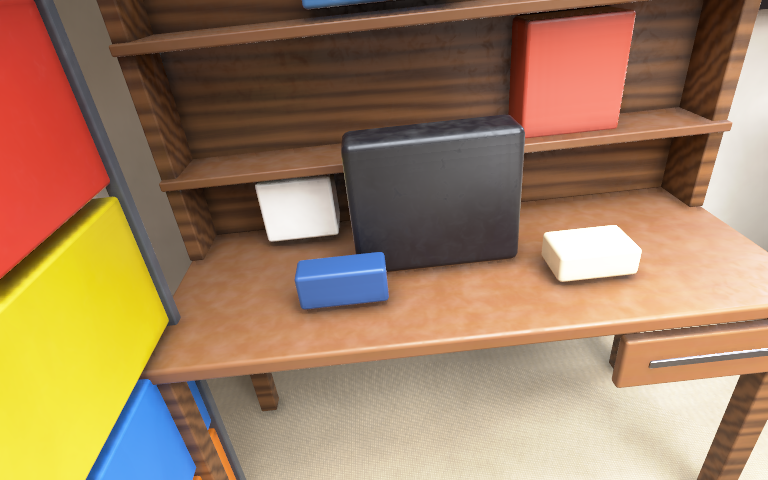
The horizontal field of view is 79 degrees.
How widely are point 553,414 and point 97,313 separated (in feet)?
4.815

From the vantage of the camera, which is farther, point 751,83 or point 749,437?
point 751,83

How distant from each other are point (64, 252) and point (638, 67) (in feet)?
4.481

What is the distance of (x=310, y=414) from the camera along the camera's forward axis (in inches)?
68.49

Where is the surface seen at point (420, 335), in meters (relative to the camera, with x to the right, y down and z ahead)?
(0.075, 0.196, 0.951)

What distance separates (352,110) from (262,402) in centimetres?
114.2

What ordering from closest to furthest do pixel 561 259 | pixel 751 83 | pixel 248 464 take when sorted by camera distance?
1. pixel 561 259
2. pixel 248 464
3. pixel 751 83

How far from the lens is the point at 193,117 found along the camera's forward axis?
1231mm

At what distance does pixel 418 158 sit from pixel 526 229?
44.7 cm

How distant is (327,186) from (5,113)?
0.693 metres

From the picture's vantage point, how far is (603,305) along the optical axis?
3.210 feet

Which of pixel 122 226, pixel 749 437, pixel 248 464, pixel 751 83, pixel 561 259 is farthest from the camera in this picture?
pixel 751 83

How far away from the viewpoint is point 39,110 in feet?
2.314

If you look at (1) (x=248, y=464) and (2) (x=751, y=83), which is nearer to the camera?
(1) (x=248, y=464)

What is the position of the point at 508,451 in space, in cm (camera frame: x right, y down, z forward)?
(41.2, 70.0, 153.7)

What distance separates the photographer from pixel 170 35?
3.480ft

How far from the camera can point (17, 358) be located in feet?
2.015

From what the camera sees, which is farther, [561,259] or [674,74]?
[674,74]

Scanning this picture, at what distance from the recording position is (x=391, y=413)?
1710 mm

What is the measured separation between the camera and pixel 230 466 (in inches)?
51.78

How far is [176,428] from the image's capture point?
1025 millimetres

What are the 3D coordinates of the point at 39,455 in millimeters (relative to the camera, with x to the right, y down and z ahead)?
(-470, 294, 634)

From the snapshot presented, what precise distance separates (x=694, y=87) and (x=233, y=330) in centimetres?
131.3
